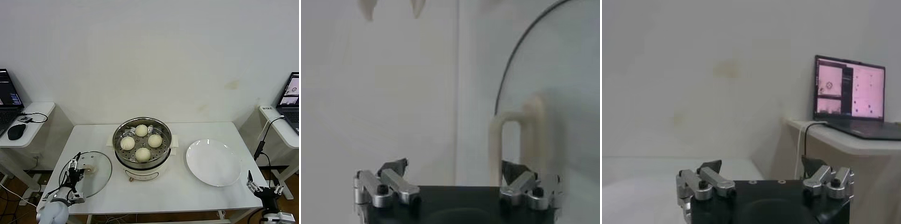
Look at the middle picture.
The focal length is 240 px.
How far would I have to move to get from the surface at (477, 80) to the cream handle at pixel (512, 147) in a straight line? -> approximately 6.7 inches
So how much further back is the surface at (358, 220) than the cream handle at pixel (512, 147), then? -> approximately 10.2 inches
What's the depth of the surface at (341, 35) in this frame? -> approximately 20.3 inches
How far is the surface at (443, 127) from where the picture was taken? -> approximately 23.1 inches
what depth is the surface at (477, 80) at -> approximately 17.4 inches
Say the depth of the surface at (319, 176). -> approximately 21.4 inches
